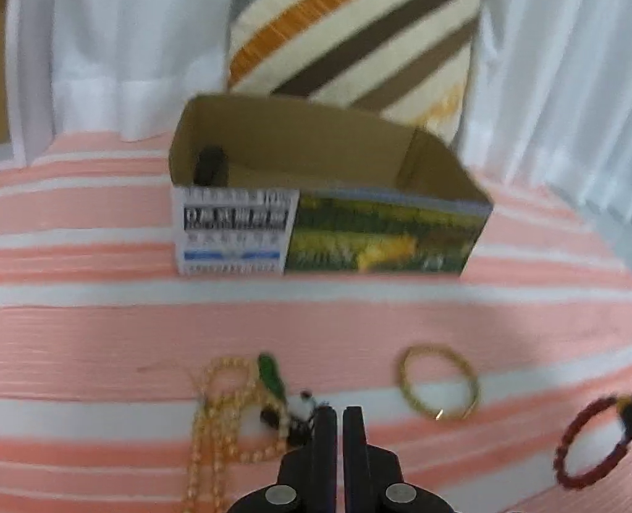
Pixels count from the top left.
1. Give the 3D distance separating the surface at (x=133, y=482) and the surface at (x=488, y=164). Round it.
0.73 m
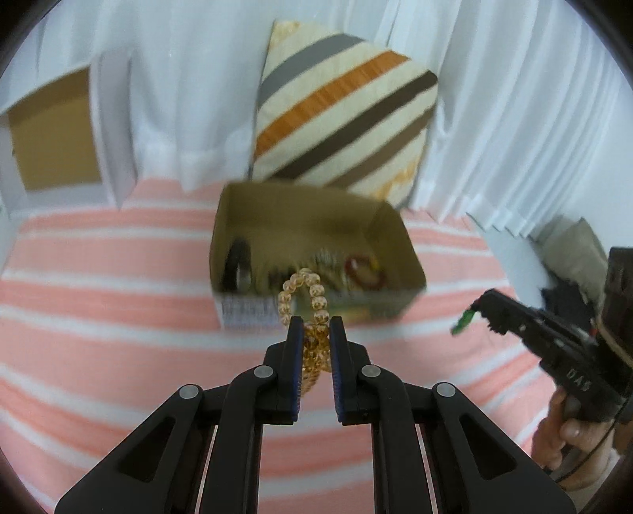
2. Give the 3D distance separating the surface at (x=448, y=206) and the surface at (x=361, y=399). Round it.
0.66 m
